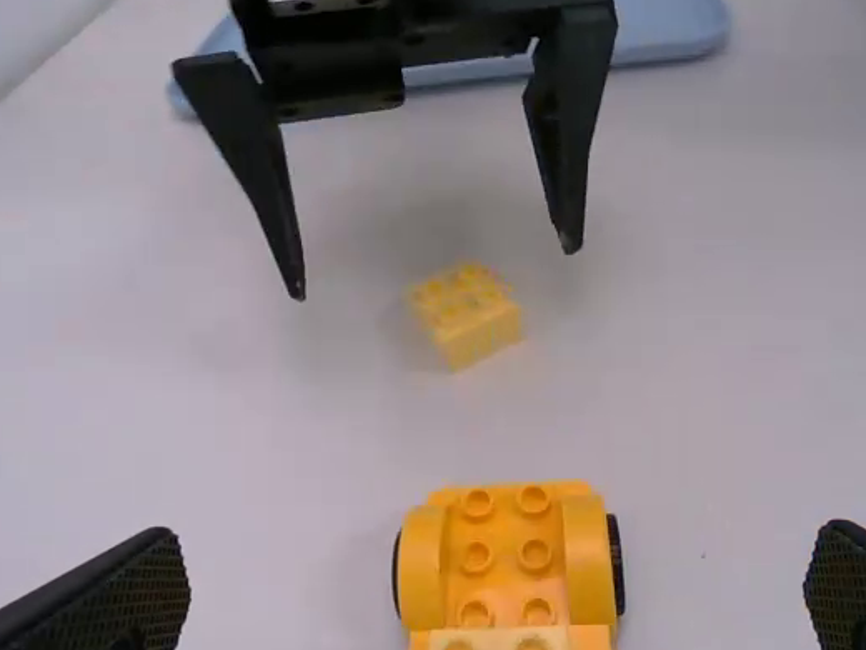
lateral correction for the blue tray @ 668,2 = right
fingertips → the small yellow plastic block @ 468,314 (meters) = 0.158
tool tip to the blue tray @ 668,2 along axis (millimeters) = 427
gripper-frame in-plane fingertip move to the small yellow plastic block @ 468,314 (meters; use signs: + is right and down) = (-0.011, 0.033)
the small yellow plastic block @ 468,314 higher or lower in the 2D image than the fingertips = higher
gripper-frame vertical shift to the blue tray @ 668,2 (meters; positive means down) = -0.076
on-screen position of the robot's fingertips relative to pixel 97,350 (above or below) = below
